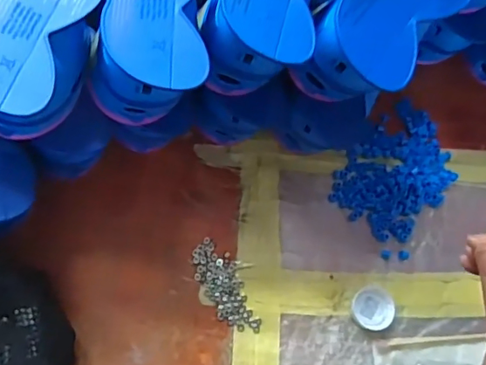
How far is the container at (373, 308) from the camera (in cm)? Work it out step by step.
Edges: (373, 286), (373, 331)
Real size: about 3.4 cm
Apparent size = 331 - 286 = 45 px
Focal length: about 510 px
Depth = focal length * real size / apparent size = 510 * 3.4 / 45 = 38.5 cm
